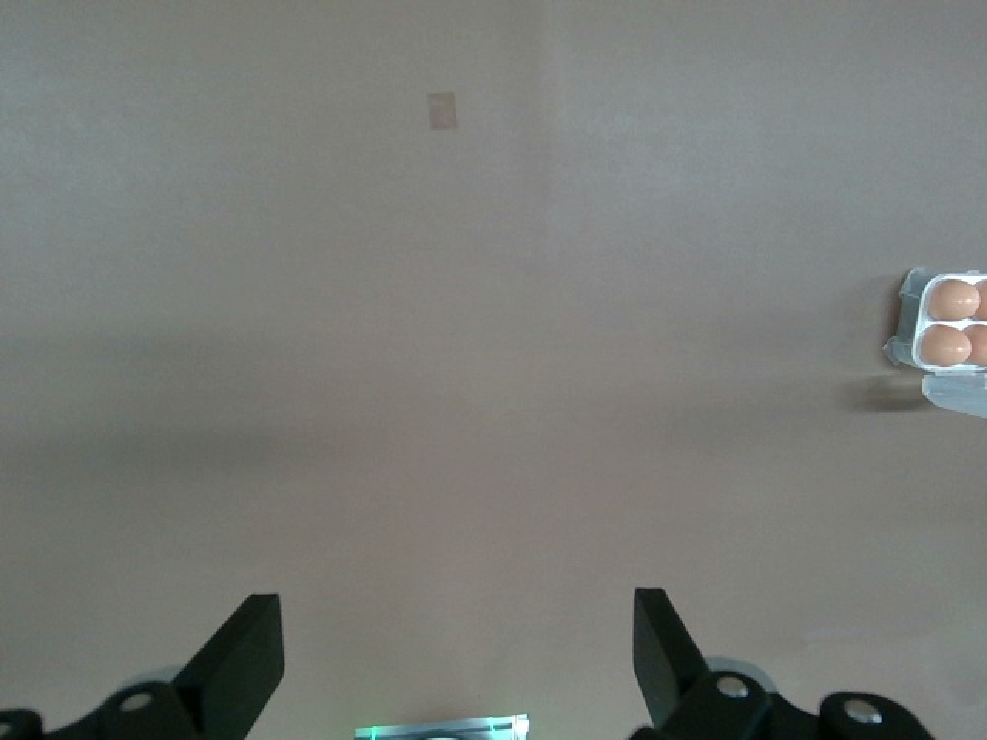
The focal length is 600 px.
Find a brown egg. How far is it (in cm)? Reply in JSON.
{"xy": [944, 347], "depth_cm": 58.6}
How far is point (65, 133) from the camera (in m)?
0.483
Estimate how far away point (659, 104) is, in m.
0.541
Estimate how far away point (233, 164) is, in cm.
50.6
